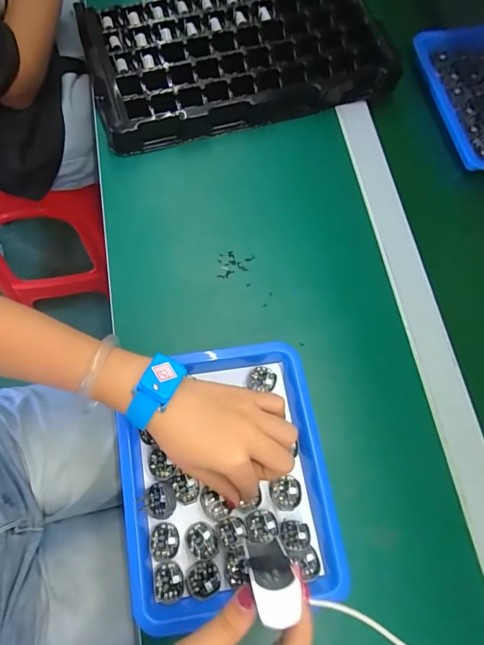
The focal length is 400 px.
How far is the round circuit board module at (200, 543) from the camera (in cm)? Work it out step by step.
Endpoints: (202, 521), (202, 560)
True size ~ 3.3 cm
Size in the image = 560 - 521 = 39 px
Distance = focal length * true size / size in the image = 400 * 3.3 / 39 = 33.8 cm
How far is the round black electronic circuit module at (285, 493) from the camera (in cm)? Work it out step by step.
Endpoints: (287, 476), (287, 511)
True size ~ 3.1 cm
Size in the image = 511 - 476 = 35 px
Distance = focal length * true size / size in the image = 400 * 3.1 / 35 = 35.4 cm
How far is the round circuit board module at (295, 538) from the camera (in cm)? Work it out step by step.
Endpoints: (294, 520), (294, 552)
True size ~ 2.7 cm
Size in the image = 552 - 520 = 32 px
Distance = focal length * true size / size in the image = 400 * 2.7 / 32 = 33.8 cm
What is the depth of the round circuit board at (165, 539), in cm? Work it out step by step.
Endpoints: (164, 522), (164, 561)
True size ~ 3.3 cm
Size in the image = 561 - 522 = 39 px
Distance = focal length * true size / size in the image = 400 * 3.3 / 39 = 33.8 cm
